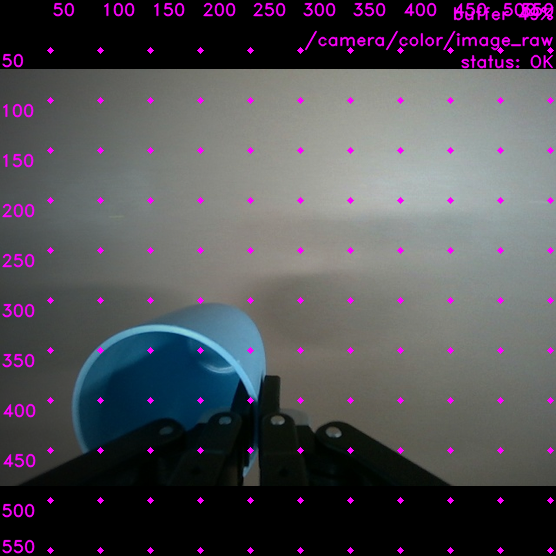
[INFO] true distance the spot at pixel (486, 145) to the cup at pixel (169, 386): 37cm
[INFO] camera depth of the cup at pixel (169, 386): 20cm
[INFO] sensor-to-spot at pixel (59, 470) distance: 9cm
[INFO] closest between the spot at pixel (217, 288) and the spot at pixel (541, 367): The spot at pixel (217, 288)
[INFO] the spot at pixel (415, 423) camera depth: 39cm
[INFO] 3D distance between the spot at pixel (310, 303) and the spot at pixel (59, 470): 27cm
